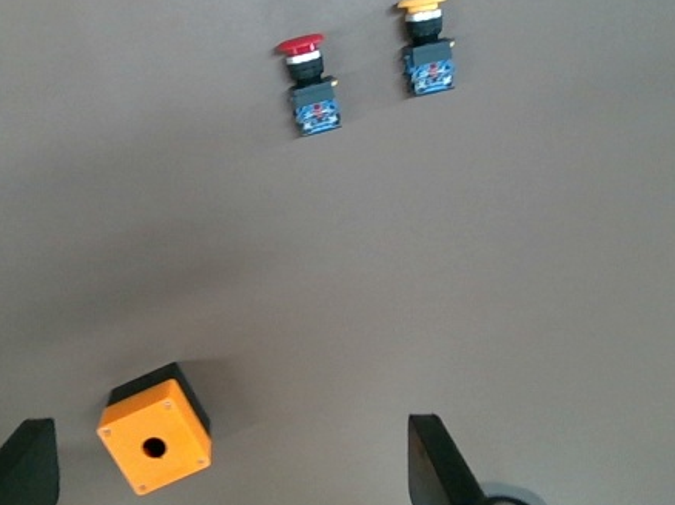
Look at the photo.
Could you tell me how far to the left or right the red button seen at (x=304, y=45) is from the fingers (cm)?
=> Right 4.0 cm.
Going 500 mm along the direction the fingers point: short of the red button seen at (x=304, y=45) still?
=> No.
